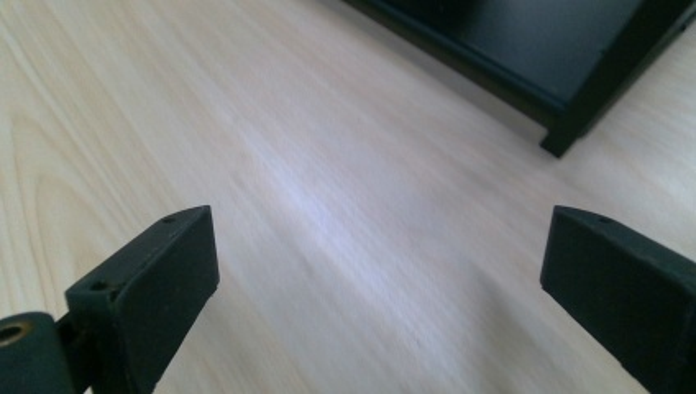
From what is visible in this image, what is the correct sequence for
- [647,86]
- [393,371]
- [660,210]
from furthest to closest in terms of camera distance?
1. [647,86]
2. [660,210]
3. [393,371]

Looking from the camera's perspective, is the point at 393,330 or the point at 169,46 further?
the point at 169,46

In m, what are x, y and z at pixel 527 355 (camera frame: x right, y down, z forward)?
(0.054, 0.048, 0.107)

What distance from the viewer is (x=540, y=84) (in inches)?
5.98

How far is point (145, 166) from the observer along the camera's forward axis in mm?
142

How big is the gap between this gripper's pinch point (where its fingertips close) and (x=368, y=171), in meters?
0.03

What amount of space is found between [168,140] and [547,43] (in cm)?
17.6

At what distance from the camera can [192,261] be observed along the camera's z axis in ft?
0.26

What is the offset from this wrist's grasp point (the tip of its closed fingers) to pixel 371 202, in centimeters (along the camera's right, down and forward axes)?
(0.0, -0.4, 2.1)

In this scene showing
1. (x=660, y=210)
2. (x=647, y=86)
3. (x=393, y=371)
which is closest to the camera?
(x=393, y=371)

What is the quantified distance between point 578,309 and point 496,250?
4.3 cm

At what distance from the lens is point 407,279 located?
0.12 meters

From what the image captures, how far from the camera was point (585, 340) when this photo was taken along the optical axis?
10.9 cm

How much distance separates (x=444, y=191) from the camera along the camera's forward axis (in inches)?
5.35

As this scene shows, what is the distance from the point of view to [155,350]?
6.6 cm

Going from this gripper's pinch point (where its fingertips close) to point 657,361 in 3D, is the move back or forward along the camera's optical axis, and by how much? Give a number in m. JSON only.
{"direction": "back", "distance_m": 0.048}

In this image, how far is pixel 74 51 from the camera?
0.18m

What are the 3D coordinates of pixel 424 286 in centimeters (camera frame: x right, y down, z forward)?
(2.5, 3.0, 11.7)

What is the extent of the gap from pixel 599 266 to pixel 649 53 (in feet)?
0.24

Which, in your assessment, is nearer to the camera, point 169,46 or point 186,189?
point 186,189

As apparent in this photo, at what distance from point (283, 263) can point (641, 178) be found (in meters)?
0.14

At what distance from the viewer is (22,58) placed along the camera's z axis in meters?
0.17

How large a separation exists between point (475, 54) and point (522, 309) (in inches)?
4.14

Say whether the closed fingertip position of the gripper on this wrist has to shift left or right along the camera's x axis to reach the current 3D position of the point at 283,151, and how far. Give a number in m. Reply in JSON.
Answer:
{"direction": "left", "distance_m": 0.035}

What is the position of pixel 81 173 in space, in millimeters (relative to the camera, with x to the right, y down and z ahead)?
(-105, -9, 140)

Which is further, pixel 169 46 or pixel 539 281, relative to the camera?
pixel 169 46

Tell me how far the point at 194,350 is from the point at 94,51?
160mm
